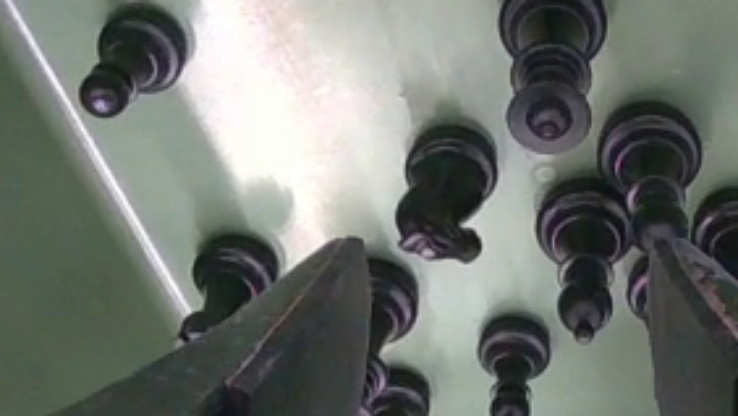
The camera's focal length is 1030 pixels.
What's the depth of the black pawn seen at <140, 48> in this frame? 18 centimeters
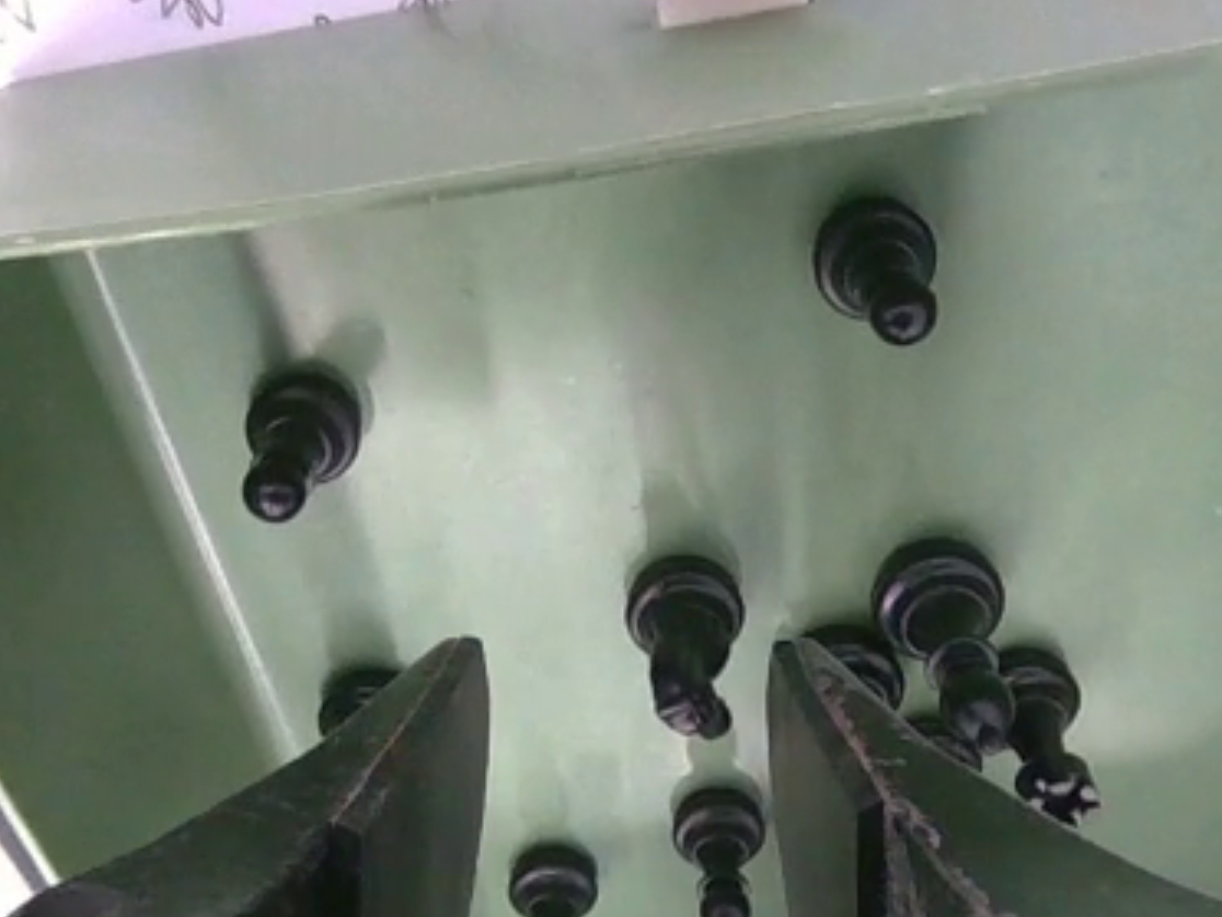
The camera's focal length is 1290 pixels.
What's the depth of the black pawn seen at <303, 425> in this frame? 17 centimeters
